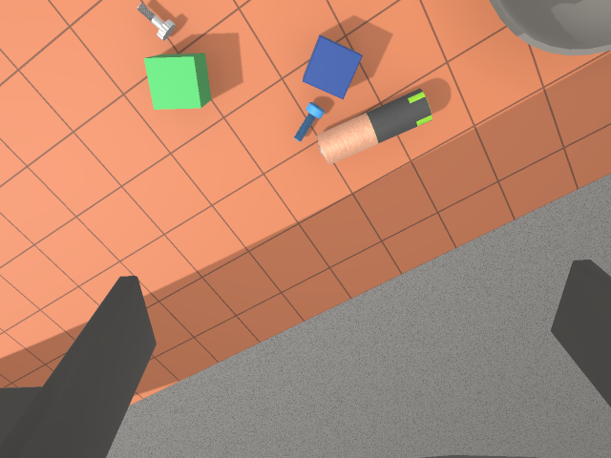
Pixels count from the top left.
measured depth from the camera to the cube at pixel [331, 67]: 22.7 centimetres
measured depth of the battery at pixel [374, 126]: 24.7 centimetres
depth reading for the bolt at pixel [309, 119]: 25.7 centimetres
